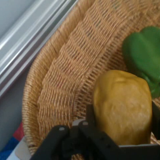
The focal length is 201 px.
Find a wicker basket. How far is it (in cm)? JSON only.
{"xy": [60, 76], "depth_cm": 29.0}
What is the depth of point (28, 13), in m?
0.339
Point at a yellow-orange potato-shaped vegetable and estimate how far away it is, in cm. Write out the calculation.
Location: (122, 105)
Edge pixels: (93, 108), (151, 106)
Size in the image = √((151 − 93)² + (108 − 106)²) = 58 px
Real size ≈ 4.5 cm
Depth = focal length × real size ÷ size in the image = 201 × 4.5 ÷ 58 = 15.6 cm
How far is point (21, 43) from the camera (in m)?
0.322
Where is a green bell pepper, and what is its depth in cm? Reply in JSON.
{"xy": [155, 60], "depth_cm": 23.2}
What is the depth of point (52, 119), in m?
0.267
